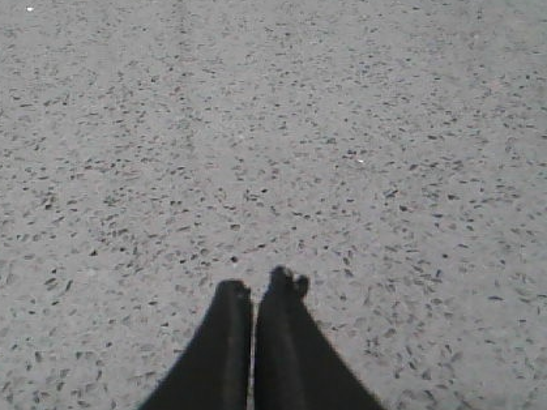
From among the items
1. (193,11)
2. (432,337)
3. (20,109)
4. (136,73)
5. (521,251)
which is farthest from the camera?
(193,11)

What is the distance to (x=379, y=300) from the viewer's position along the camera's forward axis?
0.578 ft

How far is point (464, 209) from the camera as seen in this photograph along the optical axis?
20.5cm

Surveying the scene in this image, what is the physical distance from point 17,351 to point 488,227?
0.448 ft

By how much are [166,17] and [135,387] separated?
21.1 cm

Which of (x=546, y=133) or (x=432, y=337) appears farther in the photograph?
(x=546, y=133)

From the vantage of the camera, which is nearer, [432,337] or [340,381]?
[340,381]

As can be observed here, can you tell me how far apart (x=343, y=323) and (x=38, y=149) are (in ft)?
0.416

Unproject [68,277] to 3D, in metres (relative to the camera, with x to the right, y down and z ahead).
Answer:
(-0.057, 0.020, 0.180)

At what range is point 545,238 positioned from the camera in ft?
0.643

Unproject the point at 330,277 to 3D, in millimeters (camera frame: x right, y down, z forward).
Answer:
(16, 20, 182)

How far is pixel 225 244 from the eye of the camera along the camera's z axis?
191 mm

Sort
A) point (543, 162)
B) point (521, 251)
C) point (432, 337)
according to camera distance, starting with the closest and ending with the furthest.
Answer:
1. point (432, 337)
2. point (521, 251)
3. point (543, 162)

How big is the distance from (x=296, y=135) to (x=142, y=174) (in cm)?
5.8

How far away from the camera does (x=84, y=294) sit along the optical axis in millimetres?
176

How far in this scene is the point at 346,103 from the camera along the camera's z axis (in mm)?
253

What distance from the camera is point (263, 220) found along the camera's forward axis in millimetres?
200

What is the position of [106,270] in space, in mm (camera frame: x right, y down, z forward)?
(-47, 18, 183)

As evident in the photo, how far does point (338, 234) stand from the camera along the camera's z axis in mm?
195

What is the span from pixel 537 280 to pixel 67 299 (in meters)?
0.128

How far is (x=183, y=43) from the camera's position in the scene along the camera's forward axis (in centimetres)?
29.2

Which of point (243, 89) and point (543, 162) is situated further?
point (243, 89)

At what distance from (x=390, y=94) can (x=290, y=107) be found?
4.2 centimetres
